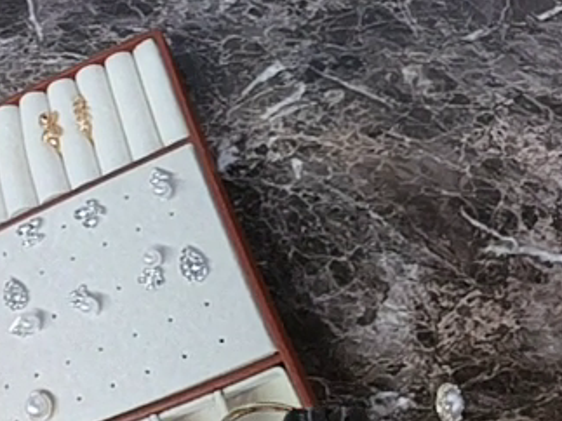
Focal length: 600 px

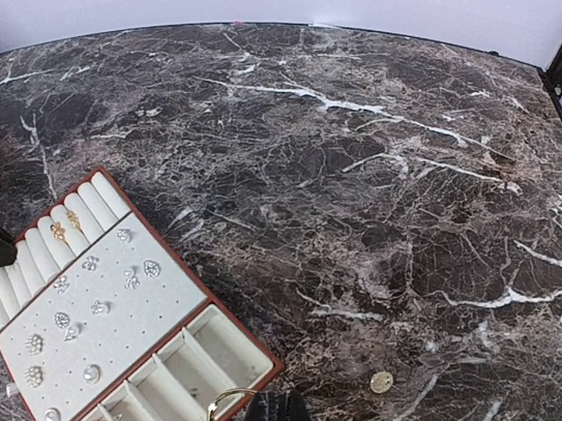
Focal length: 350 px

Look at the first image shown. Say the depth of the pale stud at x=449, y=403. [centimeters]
20.0
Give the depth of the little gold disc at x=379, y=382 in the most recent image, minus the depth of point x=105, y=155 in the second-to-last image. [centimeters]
-4.2
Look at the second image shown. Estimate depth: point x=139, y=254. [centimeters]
22.5
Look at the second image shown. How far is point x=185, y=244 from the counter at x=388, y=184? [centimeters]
16.4
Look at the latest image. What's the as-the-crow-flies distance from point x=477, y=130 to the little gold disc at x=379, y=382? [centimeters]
25.2
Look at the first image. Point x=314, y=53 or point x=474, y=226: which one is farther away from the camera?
point x=314, y=53
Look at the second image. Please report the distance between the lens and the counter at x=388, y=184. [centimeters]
27.5
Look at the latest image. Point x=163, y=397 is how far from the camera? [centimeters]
18.1
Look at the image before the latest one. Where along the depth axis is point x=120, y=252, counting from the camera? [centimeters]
22.0
